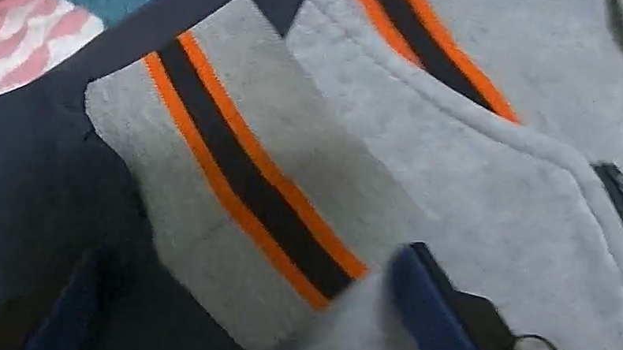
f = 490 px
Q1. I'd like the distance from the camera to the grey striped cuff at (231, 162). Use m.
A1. 0.125

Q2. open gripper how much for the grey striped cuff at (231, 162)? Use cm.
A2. 5.7

